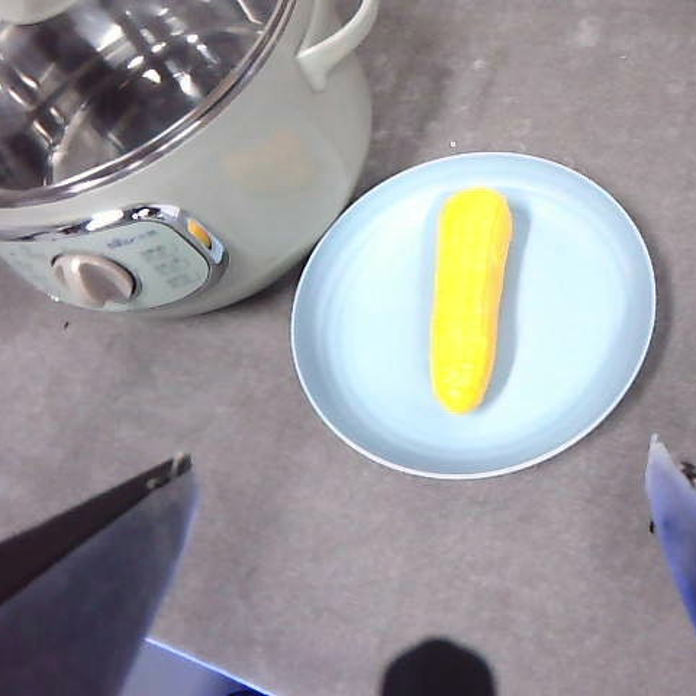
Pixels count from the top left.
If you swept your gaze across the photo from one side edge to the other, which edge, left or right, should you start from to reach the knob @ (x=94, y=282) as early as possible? left
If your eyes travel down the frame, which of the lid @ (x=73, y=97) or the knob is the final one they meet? the knob
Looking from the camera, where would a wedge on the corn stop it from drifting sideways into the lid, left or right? left
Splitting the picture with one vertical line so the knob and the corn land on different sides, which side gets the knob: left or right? left
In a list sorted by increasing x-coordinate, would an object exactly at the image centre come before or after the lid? after
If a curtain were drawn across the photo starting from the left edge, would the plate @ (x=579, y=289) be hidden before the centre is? no
